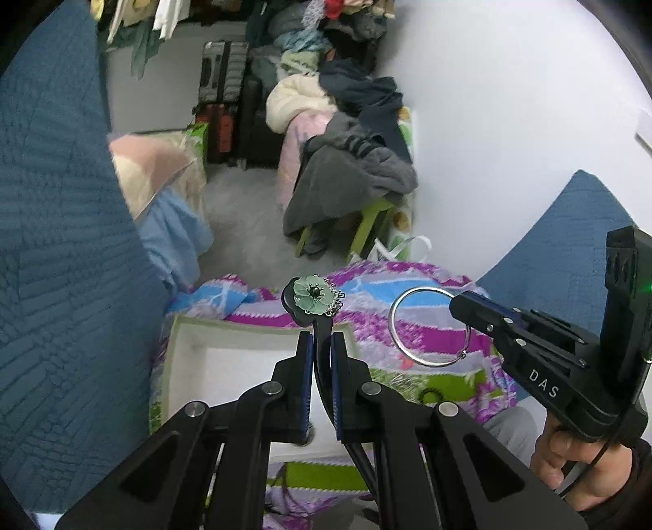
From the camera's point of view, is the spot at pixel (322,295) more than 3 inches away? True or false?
true
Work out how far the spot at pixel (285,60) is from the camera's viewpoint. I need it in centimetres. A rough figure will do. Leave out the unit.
98
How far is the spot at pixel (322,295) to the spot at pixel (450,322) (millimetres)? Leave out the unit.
510
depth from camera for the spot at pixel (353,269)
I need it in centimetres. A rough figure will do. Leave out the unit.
69
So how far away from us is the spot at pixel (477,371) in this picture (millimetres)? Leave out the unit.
446
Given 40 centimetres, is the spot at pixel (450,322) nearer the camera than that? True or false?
false
